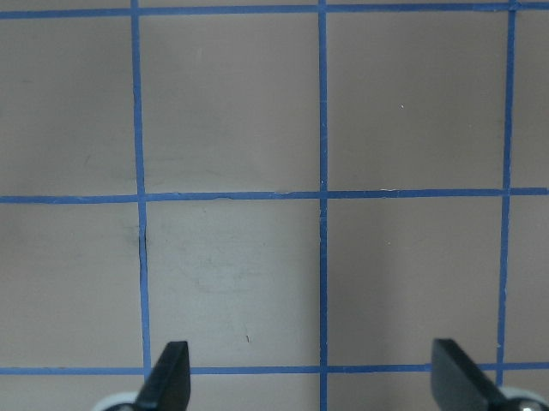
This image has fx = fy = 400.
Question: Give the depth of the point at (168,153) relative to the camera. (in mm)
Answer: 520 mm

Question: Q: distance between the point at (108,213) and the point at (396,18) in mm?
Answer: 452 mm

Question: Please report the distance between the lens and the point at (433,294). (in mm)
Answer: 532 mm

Question: Find the distance between the point at (209,221) and the camera. (in mm)
Answer: 526 mm

